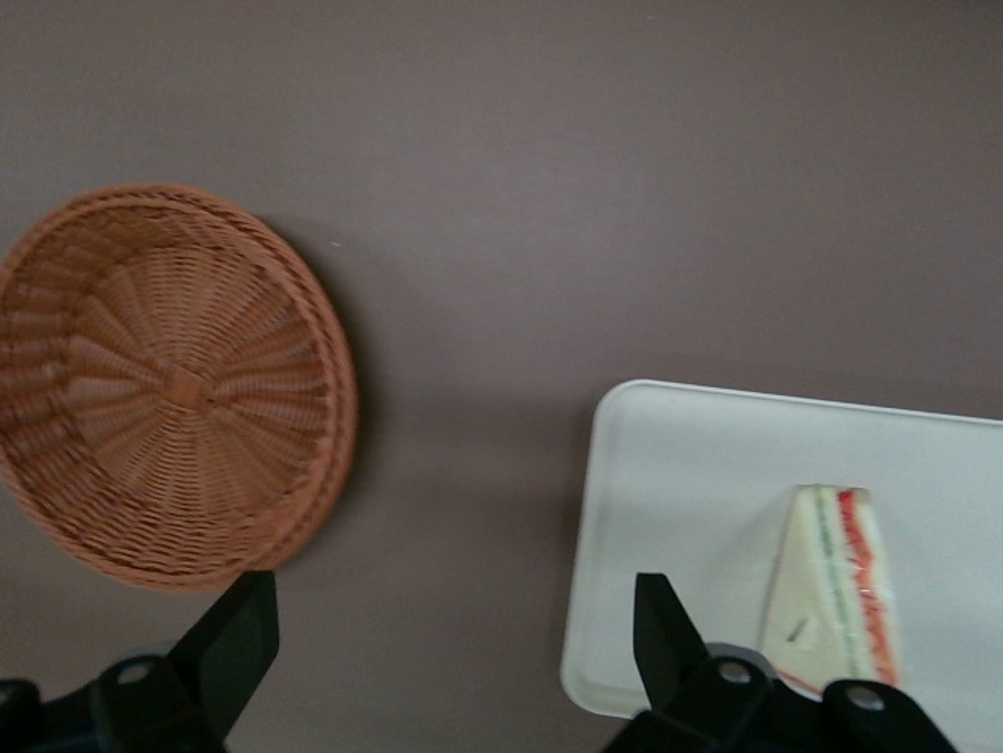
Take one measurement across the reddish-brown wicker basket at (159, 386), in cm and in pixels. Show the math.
Actual size ≈ 28.7 cm
Edge pixels: (178, 187), (178, 589)
Size in the image = 589 − 187 = 402 px
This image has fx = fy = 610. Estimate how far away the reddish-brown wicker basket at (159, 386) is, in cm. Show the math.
Distance = focal length × actual size / size in the image = 610 × 28.7 / 402 = 43.5 cm
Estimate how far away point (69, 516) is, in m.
0.461
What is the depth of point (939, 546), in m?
0.437
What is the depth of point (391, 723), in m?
0.503
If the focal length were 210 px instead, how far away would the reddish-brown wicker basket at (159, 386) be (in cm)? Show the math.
Distance = focal length × actual size / size in the image = 210 × 28.7 / 402 = 15.0 cm
